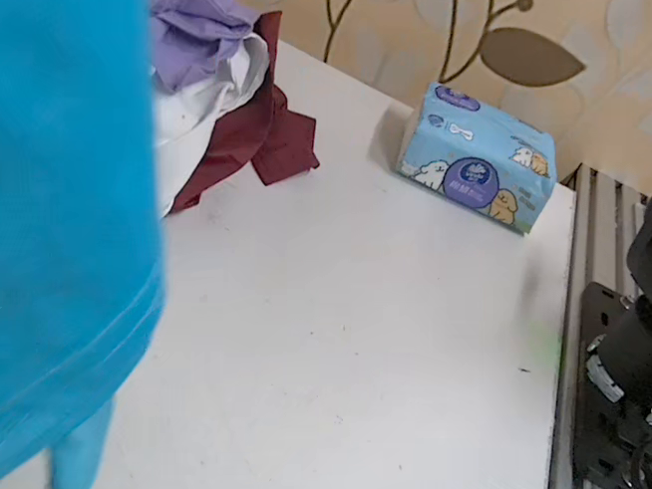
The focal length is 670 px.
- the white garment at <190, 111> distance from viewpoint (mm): 482
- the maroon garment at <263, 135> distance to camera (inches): 20.7
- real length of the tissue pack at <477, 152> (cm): 13.3
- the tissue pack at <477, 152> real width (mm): 94
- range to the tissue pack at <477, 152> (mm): 585
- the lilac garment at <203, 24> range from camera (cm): 48.7
